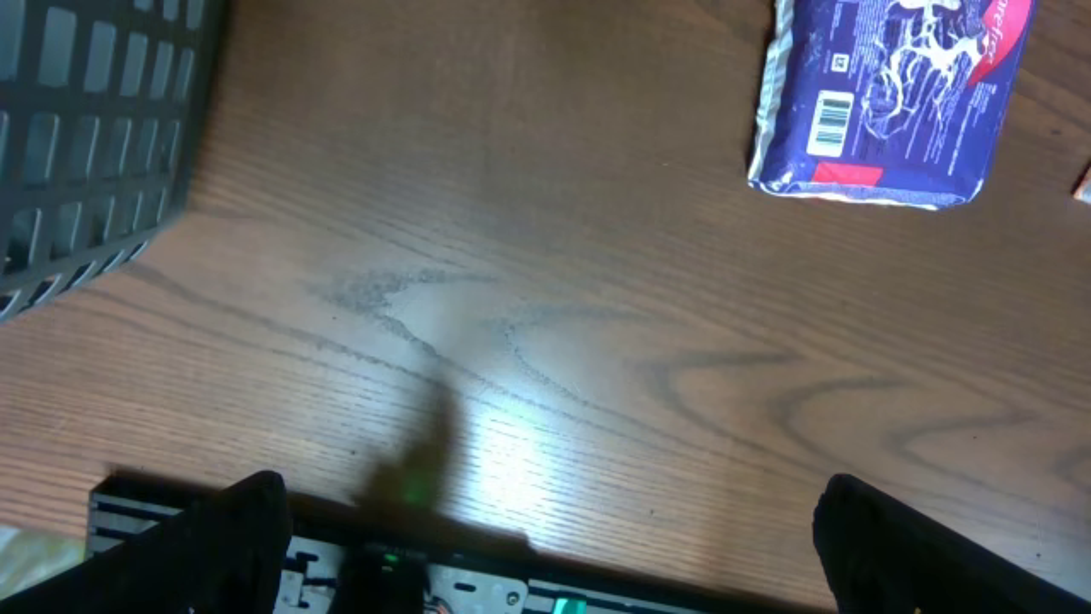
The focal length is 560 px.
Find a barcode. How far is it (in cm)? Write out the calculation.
Position in the image: (836, 101)
Endpoints: (824, 155), (837, 92)
Span in pixels = √((837 − 824)² + (155 − 92)²) = 64 px
True span ≈ 3.3 cm
Depth = focal length × true span ÷ span in pixels = 560 × 3.3 ÷ 64 = 28.9 cm
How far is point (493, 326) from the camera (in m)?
0.369
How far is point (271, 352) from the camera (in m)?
0.362
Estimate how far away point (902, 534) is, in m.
0.073
